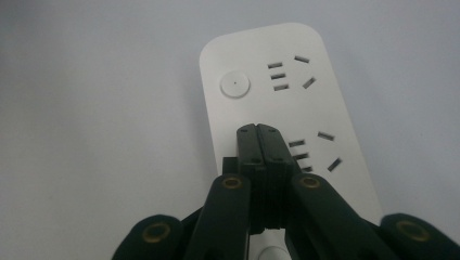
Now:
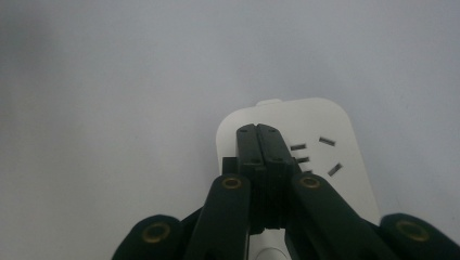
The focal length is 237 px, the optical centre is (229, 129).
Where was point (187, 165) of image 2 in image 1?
[175, 101]
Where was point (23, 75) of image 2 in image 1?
[12, 28]
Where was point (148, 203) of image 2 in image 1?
[139, 136]
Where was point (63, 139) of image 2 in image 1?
[56, 84]
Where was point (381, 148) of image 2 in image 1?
[356, 79]
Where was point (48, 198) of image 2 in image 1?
[45, 137]
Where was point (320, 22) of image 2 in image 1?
out of view
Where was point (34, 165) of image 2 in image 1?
[29, 109]
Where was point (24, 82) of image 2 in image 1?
[14, 35]
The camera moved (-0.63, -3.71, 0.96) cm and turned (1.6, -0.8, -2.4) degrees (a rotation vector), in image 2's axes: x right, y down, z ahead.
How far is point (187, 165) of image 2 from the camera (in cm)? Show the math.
In image 1: (175, 101)
Lens distortion: small
Corrected for the turn = (175, 101) rotated by (-1.6, 0.8, 2.4) degrees = (180, 106)
Disparity in y = 106 - 165 = -59 px
Pixels from centre = 106 - 129 = -23 px
Depth = (focal length * move down - pixels from centre * move ahead) / disparity = (237 * (-3.71) - (-23) * 0.96) / (-59) = (-879.27 - (-22.08)) / (-59) = -857.19 / (-59) = 14.5 cm
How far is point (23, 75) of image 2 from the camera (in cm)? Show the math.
In image 1: (12, 28)
Lens distortion: small
Corrected for the turn = (12, 28) rotated by (-1.6, 0.8, 2.4) degrees = (25, 28)
Disparity in y = 28 - 75 = -47 px
Pixels from centre = 28 - 129 = -101 px
Depth = (focal length * move down - pixels from centre * move ahead) / disparity = (237 * (-3.71) - (-101) * 0.96) / (-47) = (-879.27 - (-96.96)) / (-47) = -782.31 / (-47) = 16.6 cm
